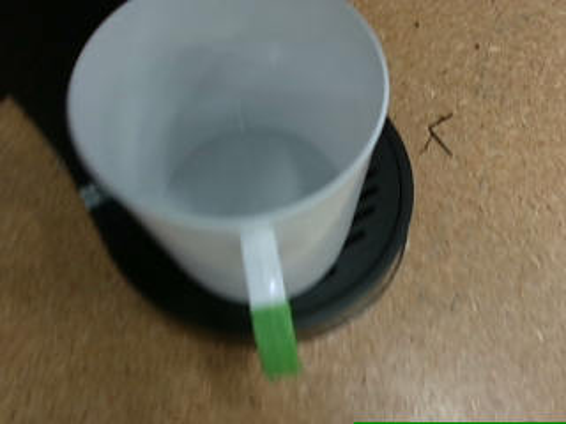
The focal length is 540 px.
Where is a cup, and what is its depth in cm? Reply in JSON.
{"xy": [229, 119], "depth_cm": 19.3}
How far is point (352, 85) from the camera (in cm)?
15.1
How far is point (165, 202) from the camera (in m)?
0.19
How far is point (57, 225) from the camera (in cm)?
23.3
